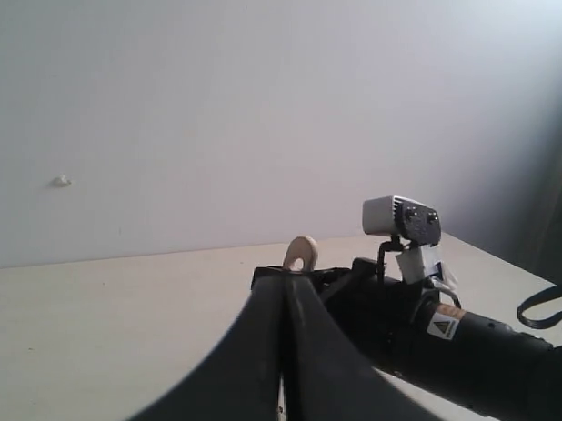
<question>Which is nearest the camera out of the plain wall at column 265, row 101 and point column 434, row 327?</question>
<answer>Point column 434, row 327</answer>
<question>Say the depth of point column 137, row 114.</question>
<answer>25 in</answer>
